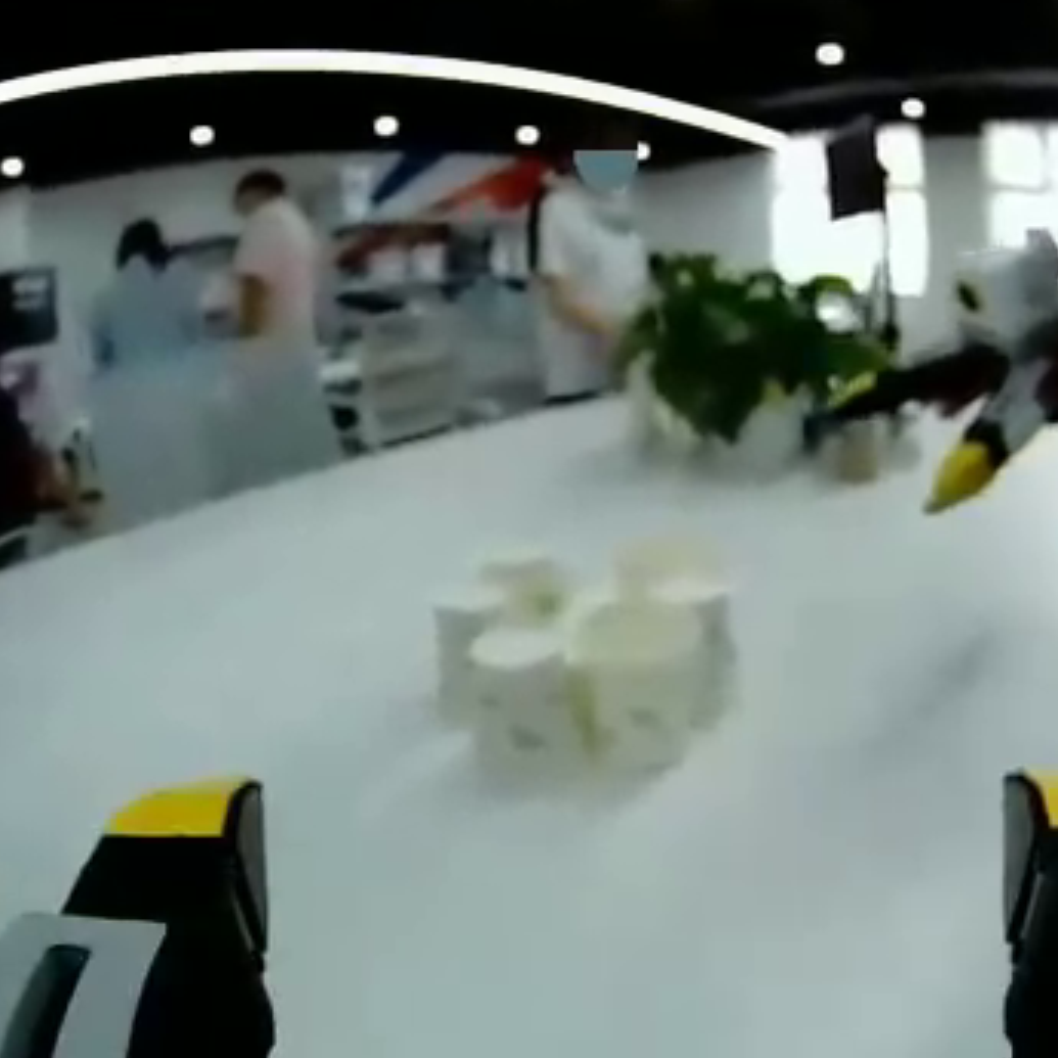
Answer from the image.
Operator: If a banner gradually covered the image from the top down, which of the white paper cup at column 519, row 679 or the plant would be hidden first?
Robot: the plant
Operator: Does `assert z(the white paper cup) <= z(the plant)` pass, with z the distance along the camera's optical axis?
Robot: yes
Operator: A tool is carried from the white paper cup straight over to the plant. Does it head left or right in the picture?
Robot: right
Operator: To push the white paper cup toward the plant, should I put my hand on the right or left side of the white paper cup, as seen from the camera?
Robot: left
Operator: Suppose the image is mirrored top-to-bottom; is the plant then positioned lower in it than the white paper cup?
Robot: yes
